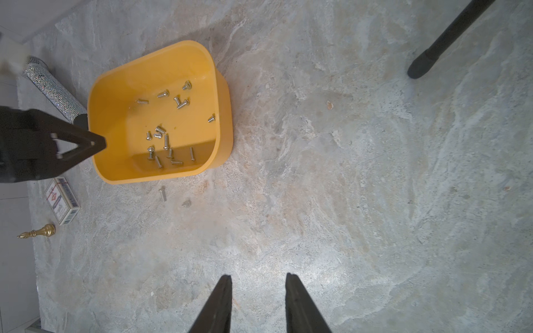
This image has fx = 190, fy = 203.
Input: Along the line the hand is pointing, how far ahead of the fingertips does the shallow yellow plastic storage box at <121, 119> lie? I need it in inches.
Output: 12.1 in
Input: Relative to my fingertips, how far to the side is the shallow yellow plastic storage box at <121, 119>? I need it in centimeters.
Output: Left: 27.1 cm
